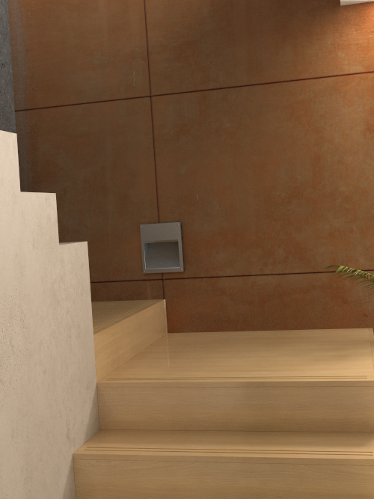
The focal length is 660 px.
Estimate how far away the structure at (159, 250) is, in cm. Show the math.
Edges: (161, 223), (161, 272)
Actual span ≈ 26.5 cm
Span in pixels = 272 − 223 = 49 px
Depth = focal length × actual span ÷ span in pixels = 660 × 26.5 ÷ 49 = 356.9 cm
